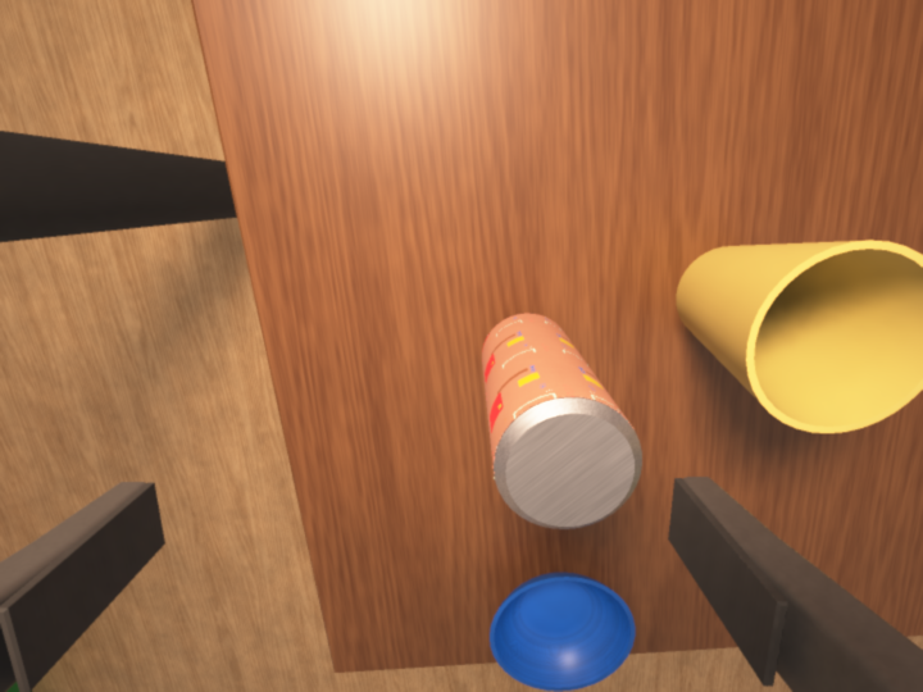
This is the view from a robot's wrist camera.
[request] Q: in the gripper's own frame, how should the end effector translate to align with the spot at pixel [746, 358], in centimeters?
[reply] Right 12.3cm / up 0.6cm.
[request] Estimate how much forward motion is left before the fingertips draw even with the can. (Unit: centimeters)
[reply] 6.4cm.
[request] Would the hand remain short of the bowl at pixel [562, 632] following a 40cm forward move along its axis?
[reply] No.
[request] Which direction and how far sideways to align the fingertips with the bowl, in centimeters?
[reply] Right 8.2cm.
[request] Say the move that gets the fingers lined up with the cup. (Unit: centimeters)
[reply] Right 19.0cm / up 0.6cm.
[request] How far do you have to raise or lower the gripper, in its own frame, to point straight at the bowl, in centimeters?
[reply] Down 22.8cm.
